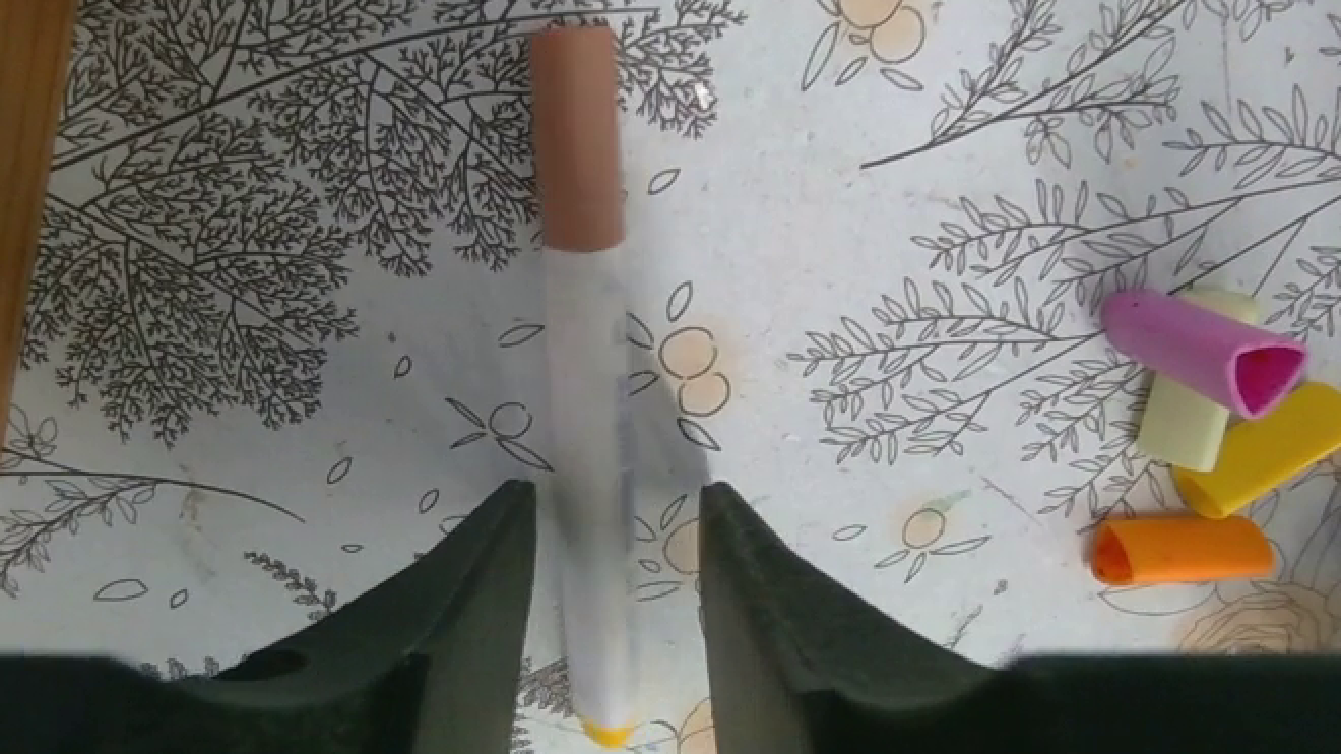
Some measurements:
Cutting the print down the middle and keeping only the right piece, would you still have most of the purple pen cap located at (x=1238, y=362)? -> yes
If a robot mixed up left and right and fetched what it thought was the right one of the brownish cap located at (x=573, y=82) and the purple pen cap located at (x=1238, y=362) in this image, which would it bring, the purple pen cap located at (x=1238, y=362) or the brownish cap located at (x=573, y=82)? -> the brownish cap
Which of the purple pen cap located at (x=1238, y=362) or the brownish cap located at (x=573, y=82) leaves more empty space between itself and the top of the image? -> the purple pen cap
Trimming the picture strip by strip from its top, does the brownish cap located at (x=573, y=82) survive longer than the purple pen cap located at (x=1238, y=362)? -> no
